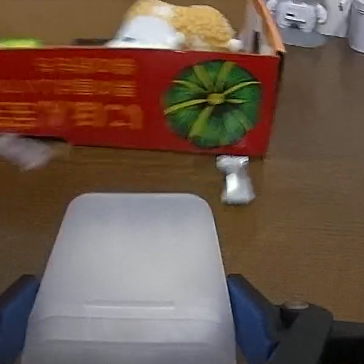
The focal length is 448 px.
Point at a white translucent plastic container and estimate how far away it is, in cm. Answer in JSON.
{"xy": [132, 286], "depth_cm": 10.9}
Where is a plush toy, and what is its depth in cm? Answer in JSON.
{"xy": [180, 25], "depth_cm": 38.3}
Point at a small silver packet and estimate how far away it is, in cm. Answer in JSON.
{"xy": [235, 181], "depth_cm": 24.9}
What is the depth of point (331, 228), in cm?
22.1
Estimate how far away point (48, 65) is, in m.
0.258
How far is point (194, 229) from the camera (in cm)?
12.8
